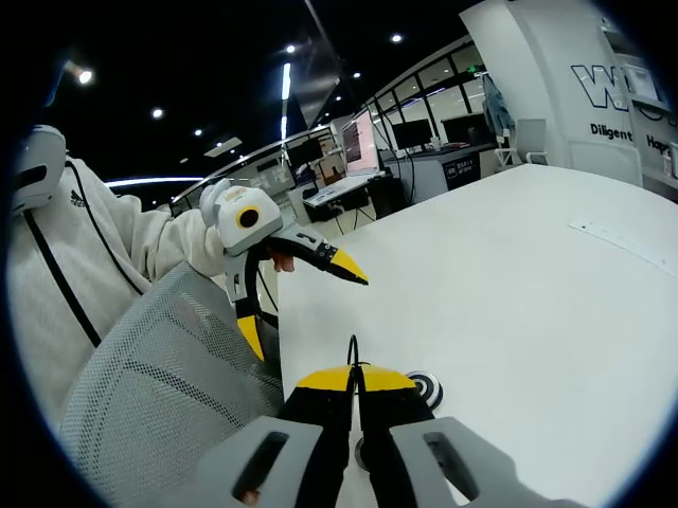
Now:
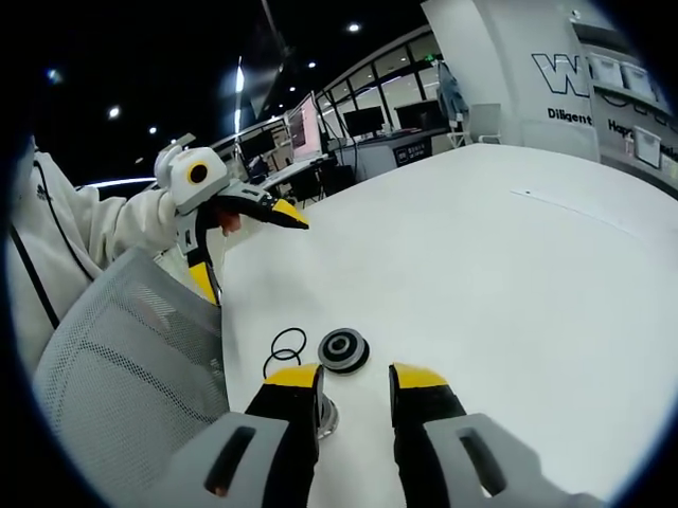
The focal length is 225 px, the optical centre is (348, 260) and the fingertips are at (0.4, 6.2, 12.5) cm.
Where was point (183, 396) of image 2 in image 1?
[238, 414]
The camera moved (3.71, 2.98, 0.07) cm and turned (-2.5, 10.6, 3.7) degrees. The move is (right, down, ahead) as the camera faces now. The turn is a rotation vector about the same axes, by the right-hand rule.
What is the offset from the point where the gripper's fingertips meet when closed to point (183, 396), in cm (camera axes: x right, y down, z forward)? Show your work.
Same point in image 1: (238, 414)
Lens distortion: too large to triangulate
Depth ≈ 16.8 cm
Right of the camera ≈ -18.9 cm
Down from the camera ≈ 15.6 cm
From the fingertips = (right, down, depth) - fingertips = (-18.9, 15.6, 16.8) - (0.4, 6.2, 12.5) = (-19.3, 9.4, 4.3) cm
If I closed now, would that point be between the fingertips? no
